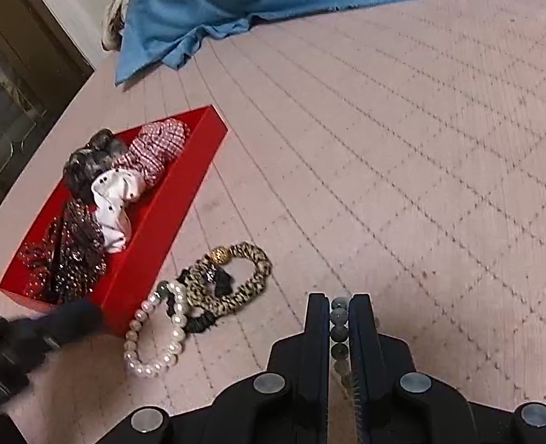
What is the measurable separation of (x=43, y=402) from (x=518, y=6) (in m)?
0.618

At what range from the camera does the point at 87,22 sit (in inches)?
46.43

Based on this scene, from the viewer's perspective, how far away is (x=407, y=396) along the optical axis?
0.072 metres

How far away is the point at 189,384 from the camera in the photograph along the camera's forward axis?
0.233m

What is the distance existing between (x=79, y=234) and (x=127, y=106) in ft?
1.235

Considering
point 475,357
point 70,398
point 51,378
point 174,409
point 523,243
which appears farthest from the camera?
point 51,378

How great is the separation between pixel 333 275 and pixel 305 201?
72 millimetres

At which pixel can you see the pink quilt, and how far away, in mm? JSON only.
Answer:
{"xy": [499, 177], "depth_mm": 217}

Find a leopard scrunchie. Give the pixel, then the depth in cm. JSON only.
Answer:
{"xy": [230, 273], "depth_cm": 27.8}

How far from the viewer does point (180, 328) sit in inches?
10.28

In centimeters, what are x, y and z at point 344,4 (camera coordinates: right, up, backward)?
(9.1, 30.2, -47.9)

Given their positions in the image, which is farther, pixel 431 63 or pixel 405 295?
pixel 431 63

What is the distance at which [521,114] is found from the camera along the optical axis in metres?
0.236

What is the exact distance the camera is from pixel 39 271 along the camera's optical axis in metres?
0.366

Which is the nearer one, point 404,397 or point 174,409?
point 404,397

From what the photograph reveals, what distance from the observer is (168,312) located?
0.274 meters

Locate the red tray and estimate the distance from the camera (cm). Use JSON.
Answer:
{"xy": [176, 219], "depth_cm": 33.8}

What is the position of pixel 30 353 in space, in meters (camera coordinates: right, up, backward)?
(-0.117, -0.062, -0.153)

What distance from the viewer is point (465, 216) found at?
8.42 inches

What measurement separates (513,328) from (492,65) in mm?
233

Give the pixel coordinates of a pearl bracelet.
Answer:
(155, 337)
